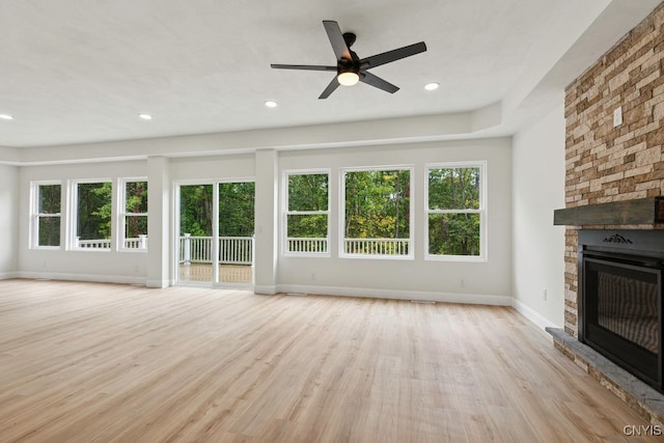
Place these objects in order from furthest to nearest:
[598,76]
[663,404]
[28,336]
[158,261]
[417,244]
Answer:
[158,261] → [417,244] → [28,336] → [598,76] → [663,404]

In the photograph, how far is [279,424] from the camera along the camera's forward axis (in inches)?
78.4

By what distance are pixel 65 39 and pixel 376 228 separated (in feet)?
14.8

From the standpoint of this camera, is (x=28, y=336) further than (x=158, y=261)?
No

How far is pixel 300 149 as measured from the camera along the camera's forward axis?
5.91 metres

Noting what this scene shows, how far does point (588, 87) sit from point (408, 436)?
314 centimetres

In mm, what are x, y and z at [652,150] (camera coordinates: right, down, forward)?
(2072, -457, 2164)

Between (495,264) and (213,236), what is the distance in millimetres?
4999

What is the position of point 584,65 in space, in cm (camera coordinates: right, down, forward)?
(213, -131, 281)

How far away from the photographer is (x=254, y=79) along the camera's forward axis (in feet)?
12.3

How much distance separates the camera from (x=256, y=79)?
375 centimetres

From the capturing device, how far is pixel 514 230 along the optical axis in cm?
496

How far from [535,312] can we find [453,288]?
1291 mm

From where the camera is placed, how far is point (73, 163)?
719 centimetres

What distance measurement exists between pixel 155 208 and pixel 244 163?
199 centimetres

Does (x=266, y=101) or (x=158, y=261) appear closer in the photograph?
(x=266, y=101)

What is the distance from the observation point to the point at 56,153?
272 inches

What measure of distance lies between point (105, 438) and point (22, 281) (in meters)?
7.34

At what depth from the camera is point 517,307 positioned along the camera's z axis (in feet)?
15.7

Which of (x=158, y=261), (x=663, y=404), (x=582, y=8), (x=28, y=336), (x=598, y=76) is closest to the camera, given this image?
(x=663, y=404)

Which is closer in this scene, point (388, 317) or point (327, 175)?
point (388, 317)

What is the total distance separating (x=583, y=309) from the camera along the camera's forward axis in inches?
114

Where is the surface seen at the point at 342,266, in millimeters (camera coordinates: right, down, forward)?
(187, 765, 5734)
